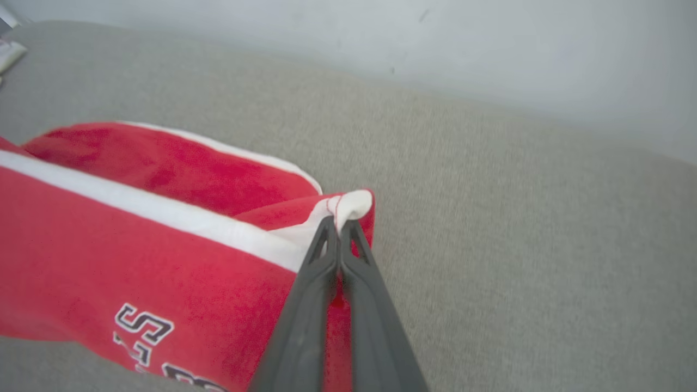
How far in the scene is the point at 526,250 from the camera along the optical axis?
7.51 inches

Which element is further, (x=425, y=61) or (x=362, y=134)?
(x=425, y=61)

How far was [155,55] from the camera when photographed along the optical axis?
0.297 m

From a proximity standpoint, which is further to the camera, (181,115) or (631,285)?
(181,115)

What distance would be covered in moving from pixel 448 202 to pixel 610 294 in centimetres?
12.7

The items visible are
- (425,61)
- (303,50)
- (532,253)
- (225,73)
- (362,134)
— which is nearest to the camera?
(532,253)

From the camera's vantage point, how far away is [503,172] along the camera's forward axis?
222 mm

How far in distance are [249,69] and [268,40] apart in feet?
0.600

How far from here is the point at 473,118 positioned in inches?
10.00

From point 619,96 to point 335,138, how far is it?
0.352 metres

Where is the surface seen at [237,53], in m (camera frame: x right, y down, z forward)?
(-0.125, -0.163, 0.304)

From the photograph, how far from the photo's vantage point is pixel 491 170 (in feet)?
0.731

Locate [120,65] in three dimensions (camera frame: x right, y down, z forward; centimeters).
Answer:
(-25.2, -14.5, 28.8)

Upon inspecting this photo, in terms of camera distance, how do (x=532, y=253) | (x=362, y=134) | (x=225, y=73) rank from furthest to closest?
(x=225, y=73)
(x=362, y=134)
(x=532, y=253)

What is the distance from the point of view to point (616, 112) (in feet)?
1.059

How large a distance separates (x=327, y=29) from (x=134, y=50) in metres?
0.242

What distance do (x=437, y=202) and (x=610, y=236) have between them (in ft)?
0.447

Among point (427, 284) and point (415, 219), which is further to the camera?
point (415, 219)

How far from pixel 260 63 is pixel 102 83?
167 millimetres

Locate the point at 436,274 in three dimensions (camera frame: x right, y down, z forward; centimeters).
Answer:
(6.1, 5.4, 18.2)

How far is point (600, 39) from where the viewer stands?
26.6cm

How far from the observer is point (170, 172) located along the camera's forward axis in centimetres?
20.0

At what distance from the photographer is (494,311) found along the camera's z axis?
172mm
